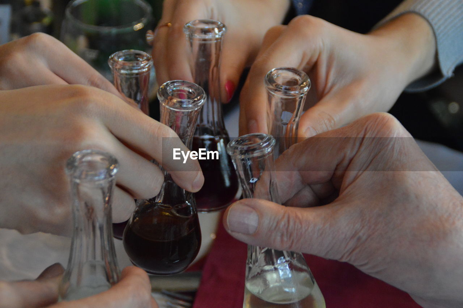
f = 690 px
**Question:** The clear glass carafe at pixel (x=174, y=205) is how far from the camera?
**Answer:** Around 40.6 cm.

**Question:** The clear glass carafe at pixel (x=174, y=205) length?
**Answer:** Around 11.3 cm, longest side.

